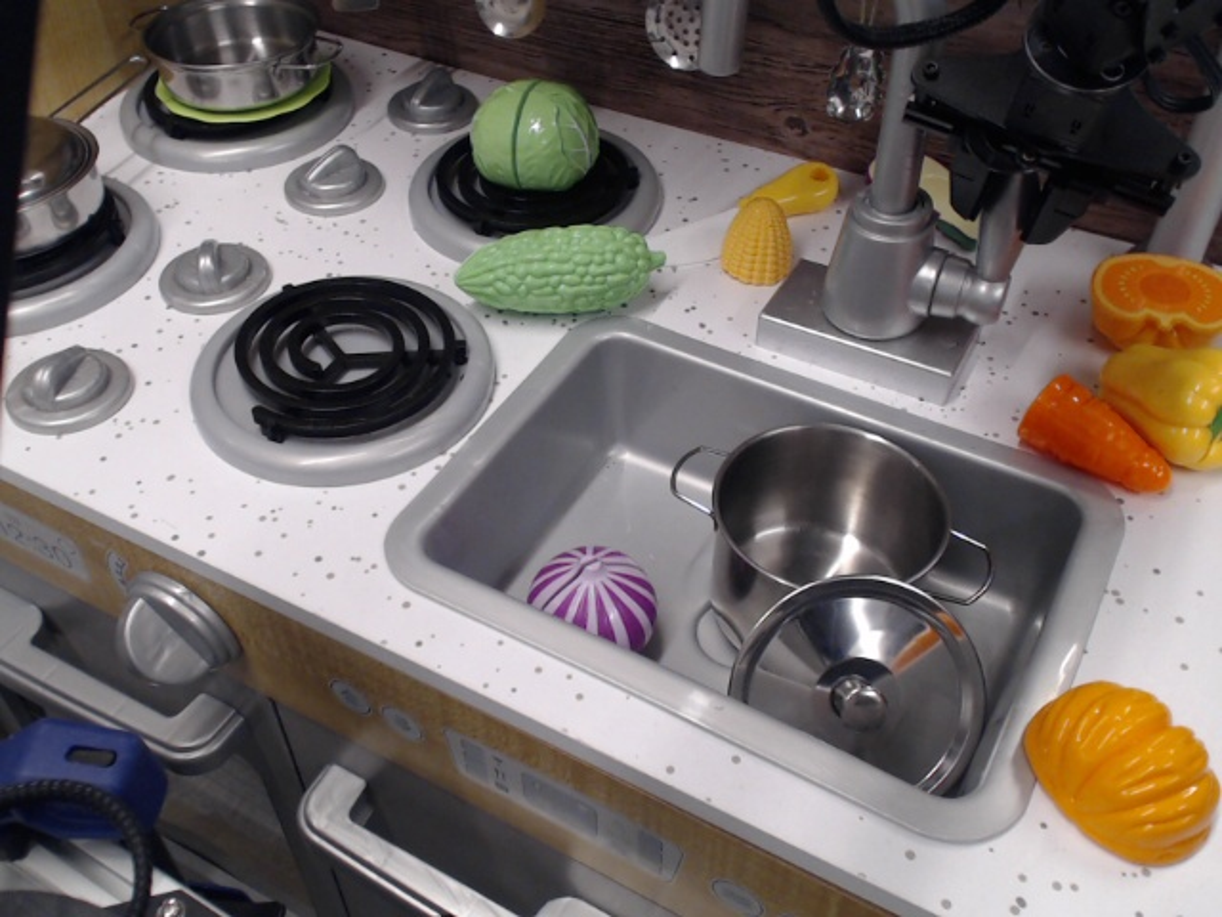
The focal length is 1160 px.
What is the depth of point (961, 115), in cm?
43.5
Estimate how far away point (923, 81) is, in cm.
42.0
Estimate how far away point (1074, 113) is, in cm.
39.1
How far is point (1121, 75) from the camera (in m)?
0.365
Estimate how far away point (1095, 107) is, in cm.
38.4
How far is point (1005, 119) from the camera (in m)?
0.413
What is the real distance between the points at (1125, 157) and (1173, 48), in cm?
5.6
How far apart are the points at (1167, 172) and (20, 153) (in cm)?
38.5
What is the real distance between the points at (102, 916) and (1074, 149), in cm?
37.8
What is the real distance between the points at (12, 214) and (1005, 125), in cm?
36.3
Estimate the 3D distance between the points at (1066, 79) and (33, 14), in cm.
32.7
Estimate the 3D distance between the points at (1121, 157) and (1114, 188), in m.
0.023
